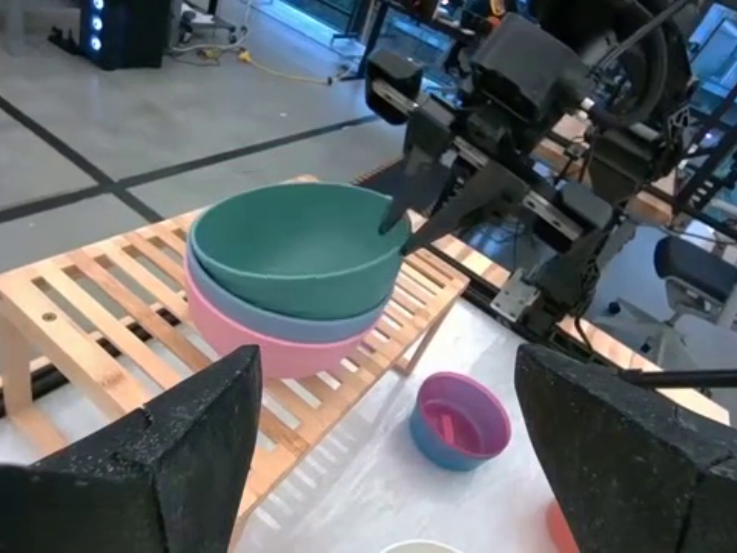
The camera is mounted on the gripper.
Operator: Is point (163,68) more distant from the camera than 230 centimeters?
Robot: Yep.
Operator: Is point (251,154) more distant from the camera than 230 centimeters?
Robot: Yep.
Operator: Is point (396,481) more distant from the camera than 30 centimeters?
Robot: Yep.
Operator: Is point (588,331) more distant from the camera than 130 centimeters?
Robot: Nope.
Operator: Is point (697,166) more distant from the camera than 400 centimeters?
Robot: Nope.
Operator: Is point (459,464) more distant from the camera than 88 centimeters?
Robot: Nope.
